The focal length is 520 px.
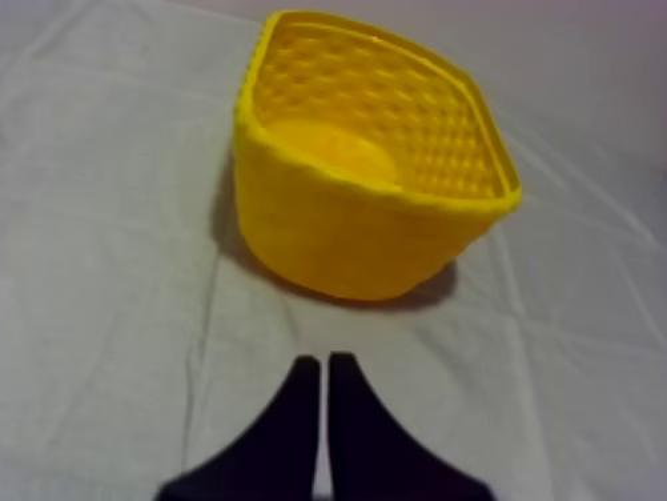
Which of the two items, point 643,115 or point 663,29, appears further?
point 643,115

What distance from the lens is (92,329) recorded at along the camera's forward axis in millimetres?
257

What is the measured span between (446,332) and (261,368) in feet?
0.428

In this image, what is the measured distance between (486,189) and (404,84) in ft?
0.453

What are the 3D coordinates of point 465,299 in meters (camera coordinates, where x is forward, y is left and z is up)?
(0.364, -0.095, -0.035)

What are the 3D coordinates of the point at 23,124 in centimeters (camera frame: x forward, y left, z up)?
(33.9, 23.9, 9.7)

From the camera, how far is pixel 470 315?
354 millimetres

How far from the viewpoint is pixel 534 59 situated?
1.954 feet

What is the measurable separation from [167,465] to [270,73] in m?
0.281

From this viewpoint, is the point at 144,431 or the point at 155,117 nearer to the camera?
the point at 144,431

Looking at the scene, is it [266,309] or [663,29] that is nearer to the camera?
[266,309]

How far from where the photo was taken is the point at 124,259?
29.4 cm

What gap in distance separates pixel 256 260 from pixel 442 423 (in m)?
0.152

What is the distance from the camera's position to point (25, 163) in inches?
12.42

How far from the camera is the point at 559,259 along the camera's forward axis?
1.433 ft

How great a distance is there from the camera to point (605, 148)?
2.160 feet

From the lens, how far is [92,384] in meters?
0.237

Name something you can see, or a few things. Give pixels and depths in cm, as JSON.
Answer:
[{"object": "basket", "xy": [362, 180], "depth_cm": 24.0}]
